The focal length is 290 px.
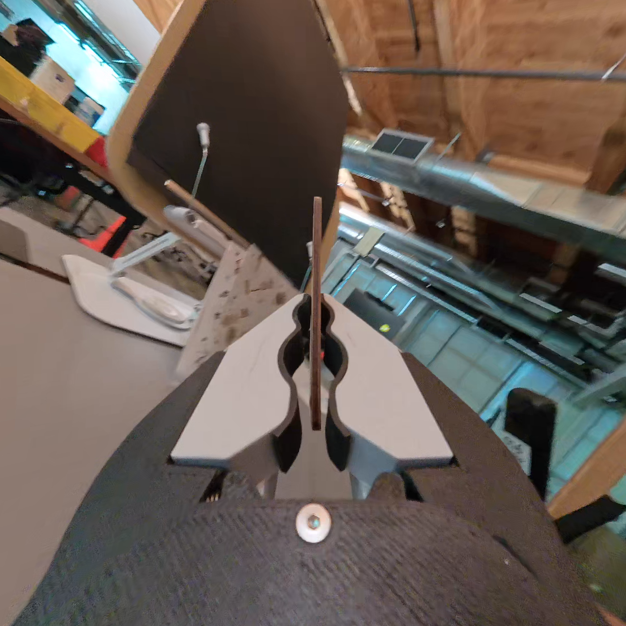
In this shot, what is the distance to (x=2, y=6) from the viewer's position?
352.2 cm

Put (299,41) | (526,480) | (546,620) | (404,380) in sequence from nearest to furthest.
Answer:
1. (546,620)
2. (526,480)
3. (404,380)
4. (299,41)

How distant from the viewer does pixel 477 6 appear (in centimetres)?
226.8

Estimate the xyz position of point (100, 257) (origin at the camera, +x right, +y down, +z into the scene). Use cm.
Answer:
(-33.1, -8.4, 46.6)

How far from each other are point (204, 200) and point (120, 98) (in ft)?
21.787

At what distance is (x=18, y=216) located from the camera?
39.3cm

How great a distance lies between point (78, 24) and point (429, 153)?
20.106ft

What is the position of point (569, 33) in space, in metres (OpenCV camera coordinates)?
(1.803, -1.946, 2.095)

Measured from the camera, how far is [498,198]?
2597mm

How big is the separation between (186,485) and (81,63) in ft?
22.427

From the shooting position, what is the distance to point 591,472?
2050 millimetres

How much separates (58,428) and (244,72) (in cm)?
38.6

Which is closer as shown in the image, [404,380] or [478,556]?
[478,556]

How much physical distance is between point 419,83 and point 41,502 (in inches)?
165.59

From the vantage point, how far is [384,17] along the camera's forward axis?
2.946m

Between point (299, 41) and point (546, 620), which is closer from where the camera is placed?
point (546, 620)

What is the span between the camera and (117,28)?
16.415 ft

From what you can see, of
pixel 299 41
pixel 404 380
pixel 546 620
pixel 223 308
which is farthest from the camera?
pixel 299 41

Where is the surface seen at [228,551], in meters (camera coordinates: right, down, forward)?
(-0.013, 0.038, 0.045)

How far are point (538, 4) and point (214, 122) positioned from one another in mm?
3107

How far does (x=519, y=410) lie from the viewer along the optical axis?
0.288 m

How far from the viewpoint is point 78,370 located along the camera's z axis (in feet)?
0.731
